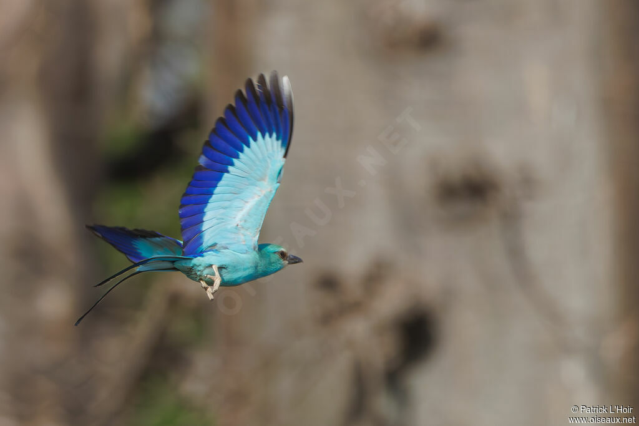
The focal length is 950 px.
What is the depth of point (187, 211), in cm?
152.7
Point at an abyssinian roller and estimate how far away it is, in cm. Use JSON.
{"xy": [223, 198], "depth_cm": 156.8}
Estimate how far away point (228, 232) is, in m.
1.523
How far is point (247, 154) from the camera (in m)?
1.567
